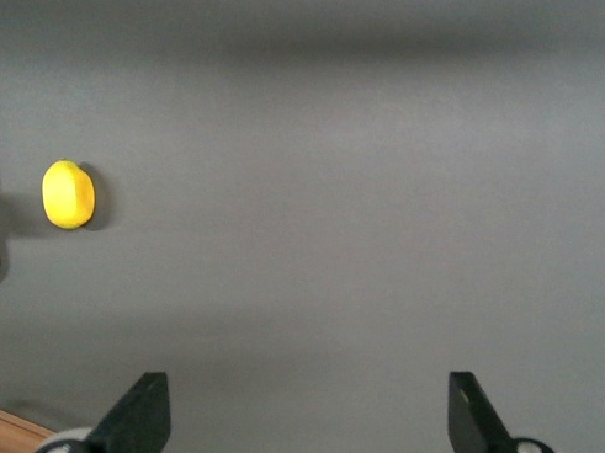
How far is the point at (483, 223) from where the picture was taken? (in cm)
57.9 cm
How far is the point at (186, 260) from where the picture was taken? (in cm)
60.6 cm
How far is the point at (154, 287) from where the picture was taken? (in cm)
61.2 cm
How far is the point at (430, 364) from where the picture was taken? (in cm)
61.2 cm
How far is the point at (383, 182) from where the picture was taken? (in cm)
57.9 cm
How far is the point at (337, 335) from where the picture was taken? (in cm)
61.0 cm
